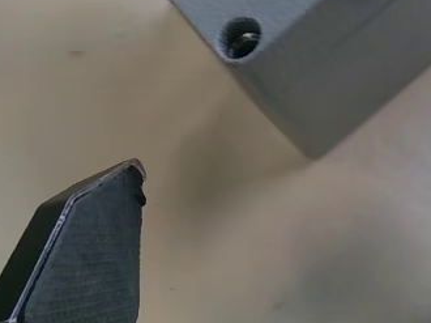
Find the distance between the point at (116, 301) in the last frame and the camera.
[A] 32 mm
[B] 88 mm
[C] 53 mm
[B]
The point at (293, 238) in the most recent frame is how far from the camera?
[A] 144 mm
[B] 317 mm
[A]
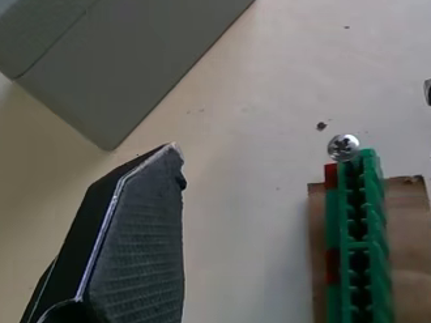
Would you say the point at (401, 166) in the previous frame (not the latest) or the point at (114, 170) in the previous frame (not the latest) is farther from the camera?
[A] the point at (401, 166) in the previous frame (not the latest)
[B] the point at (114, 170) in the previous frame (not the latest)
[A]
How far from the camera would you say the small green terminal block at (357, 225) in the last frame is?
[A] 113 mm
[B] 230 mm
[A]
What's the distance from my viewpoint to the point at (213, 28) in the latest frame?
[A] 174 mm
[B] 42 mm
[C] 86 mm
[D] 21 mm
[A]
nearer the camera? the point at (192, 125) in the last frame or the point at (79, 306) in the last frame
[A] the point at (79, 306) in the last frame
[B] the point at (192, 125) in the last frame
[A]
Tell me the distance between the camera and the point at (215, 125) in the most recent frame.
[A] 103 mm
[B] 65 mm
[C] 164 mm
[C]
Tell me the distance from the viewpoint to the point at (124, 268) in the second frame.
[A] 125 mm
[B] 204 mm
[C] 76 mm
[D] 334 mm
[C]
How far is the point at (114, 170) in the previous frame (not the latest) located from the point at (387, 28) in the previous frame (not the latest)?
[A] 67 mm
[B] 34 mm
[A]
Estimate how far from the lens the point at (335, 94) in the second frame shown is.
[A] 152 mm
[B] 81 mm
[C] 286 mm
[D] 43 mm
[A]
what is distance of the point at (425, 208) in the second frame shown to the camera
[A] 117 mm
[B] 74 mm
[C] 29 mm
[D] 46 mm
[A]
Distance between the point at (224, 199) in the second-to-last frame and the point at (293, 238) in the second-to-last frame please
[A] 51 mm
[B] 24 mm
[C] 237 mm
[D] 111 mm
[B]
